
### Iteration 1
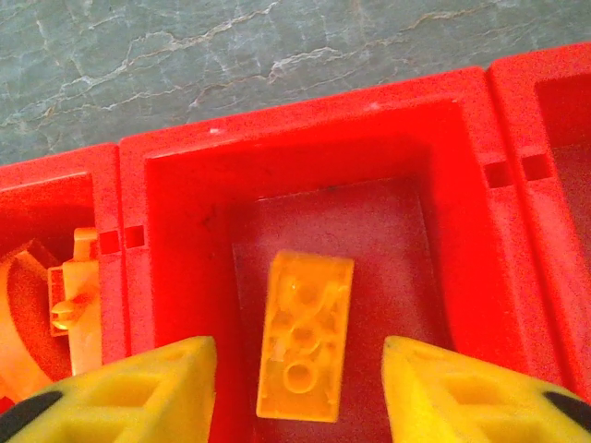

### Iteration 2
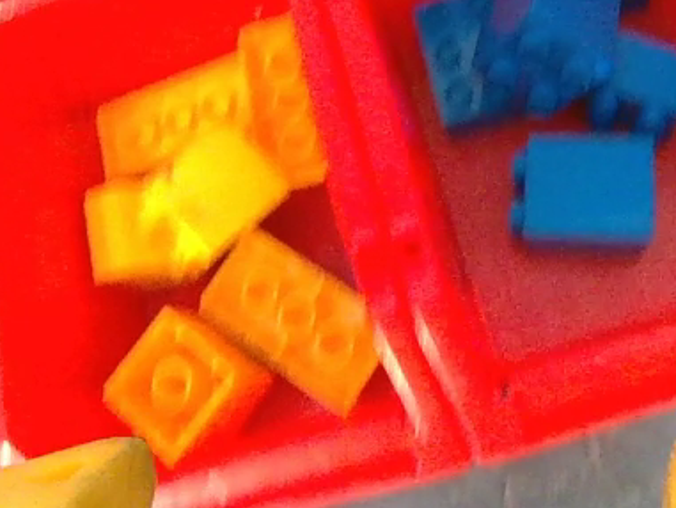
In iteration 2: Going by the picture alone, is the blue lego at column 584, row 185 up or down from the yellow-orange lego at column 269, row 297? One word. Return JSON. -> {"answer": "up"}
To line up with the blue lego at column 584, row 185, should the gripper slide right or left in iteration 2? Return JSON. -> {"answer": "right"}
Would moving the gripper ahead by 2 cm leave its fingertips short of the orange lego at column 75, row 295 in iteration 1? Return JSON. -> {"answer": true}
